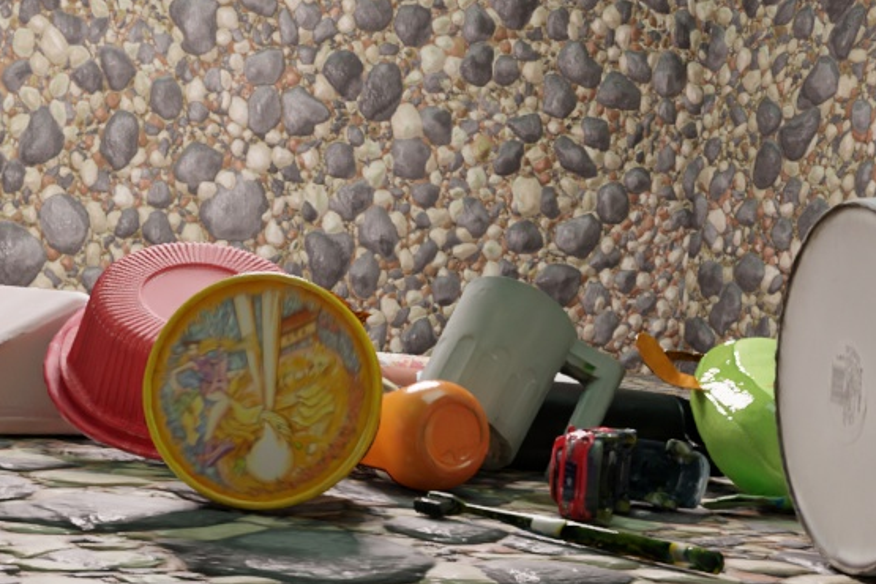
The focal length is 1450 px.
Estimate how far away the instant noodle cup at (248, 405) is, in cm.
77.0
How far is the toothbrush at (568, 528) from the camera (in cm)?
71.5
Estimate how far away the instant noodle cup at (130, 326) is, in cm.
93.4
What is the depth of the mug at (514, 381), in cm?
95.7
